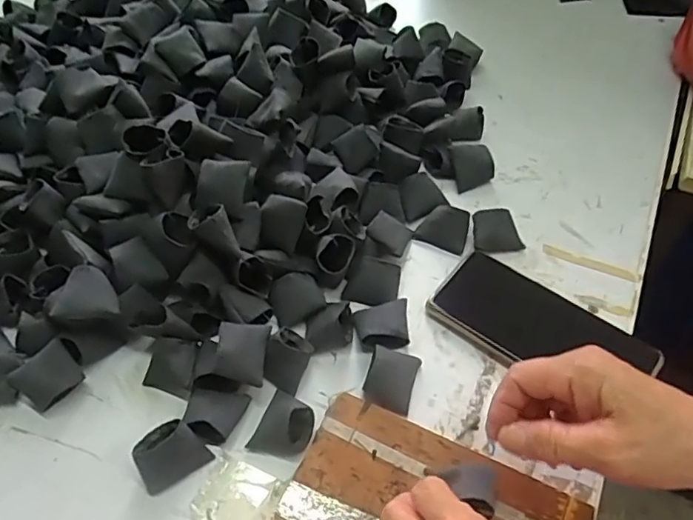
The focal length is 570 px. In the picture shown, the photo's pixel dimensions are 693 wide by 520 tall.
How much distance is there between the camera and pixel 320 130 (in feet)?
1.865

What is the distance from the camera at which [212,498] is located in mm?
370

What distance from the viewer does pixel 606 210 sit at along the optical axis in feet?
1.705

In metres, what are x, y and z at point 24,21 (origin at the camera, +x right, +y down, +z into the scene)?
(-0.384, -0.283, 0.674)

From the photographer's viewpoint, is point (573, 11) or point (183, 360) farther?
point (573, 11)

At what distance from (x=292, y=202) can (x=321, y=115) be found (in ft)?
0.514

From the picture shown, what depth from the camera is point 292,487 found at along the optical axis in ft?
1.184

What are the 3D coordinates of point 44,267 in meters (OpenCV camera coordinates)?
(-0.241, 0.006, 0.451)

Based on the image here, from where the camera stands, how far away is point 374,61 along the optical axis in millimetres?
601

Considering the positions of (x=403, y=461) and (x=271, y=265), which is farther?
(x=271, y=265)

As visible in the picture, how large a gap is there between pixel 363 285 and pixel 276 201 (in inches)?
3.84

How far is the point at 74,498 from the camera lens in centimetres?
37.2

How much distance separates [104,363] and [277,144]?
223 millimetres

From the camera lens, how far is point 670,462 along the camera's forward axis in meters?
0.262

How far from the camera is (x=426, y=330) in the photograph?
443mm

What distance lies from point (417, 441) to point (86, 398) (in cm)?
24.1

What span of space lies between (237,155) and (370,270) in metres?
0.146

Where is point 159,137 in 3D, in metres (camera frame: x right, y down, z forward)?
(-0.145, -0.095, 0.439)

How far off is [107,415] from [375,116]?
373 millimetres

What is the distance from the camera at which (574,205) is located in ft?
1.720

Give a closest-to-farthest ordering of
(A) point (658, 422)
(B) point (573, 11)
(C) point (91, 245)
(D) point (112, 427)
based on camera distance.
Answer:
(A) point (658, 422) → (D) point (112, 427) → (C) point (91, 245) → (B) point (573, 11)

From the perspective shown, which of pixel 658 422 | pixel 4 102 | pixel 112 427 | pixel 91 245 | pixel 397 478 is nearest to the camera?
pixel 658 422
